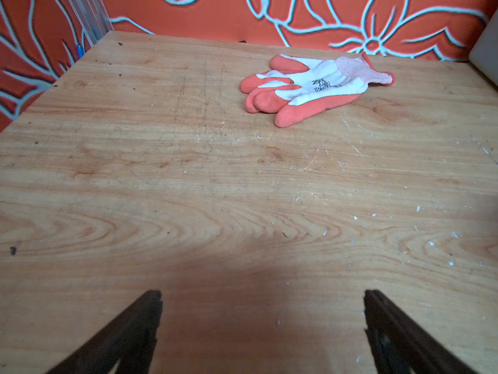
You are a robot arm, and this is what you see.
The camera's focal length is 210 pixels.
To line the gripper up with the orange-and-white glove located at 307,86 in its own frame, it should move 2.5 inches right and 2.6 inches up.
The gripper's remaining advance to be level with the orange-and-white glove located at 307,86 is 9.3 inches.
